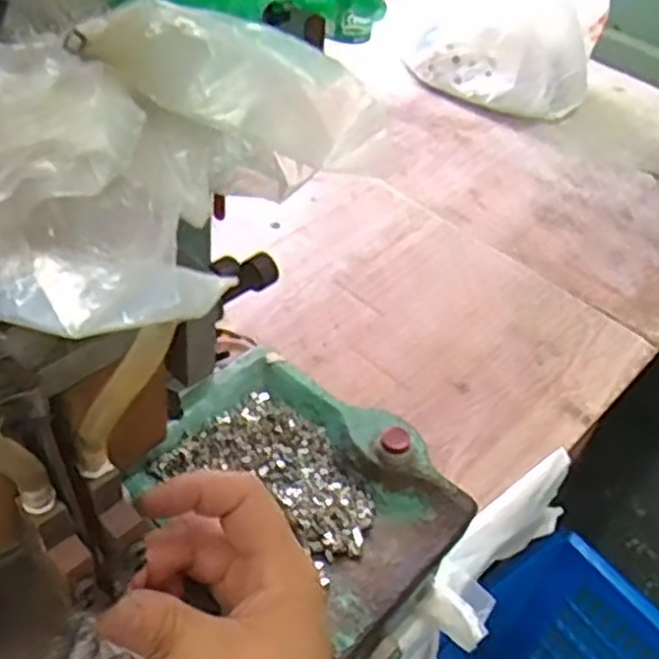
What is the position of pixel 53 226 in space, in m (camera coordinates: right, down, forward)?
(-0.048, -0.018, 0.133)

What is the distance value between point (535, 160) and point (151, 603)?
762 mm

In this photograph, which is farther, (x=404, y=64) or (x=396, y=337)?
(x=404, y=64)

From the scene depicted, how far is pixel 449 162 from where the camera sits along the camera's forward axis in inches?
34.77

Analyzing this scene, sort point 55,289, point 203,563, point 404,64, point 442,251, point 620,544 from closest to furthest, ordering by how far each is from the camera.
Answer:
point 55,289
point 203,563
point 442,251
point 404,64
point 620,544

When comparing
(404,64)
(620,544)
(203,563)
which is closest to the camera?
(203,563)

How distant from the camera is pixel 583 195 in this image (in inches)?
33.99

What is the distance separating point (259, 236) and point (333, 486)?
0.336 m

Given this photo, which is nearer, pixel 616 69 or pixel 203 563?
pixel 203 563

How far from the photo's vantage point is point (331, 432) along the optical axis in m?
0.513

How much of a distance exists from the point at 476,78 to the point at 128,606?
33.25 inches

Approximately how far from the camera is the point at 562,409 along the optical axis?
0.650 metres

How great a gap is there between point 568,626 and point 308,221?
2.135 feet

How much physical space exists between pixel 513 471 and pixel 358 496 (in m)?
0.162

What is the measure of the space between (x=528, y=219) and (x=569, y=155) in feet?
0.490

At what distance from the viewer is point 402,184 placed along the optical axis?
2.778 ft

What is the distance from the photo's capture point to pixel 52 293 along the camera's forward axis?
12.8 centimetres

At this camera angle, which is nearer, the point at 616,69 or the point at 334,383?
the point at 334,383

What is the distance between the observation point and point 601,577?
94.2 centimetres

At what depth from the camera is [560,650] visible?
1.065 metres

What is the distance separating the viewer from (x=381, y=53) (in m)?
1.025

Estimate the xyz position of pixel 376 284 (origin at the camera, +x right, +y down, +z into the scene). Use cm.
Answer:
(4.3, -4.2, 71.9)

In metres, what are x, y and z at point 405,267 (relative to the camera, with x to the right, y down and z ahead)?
(0.072, -0.059, 0.742)
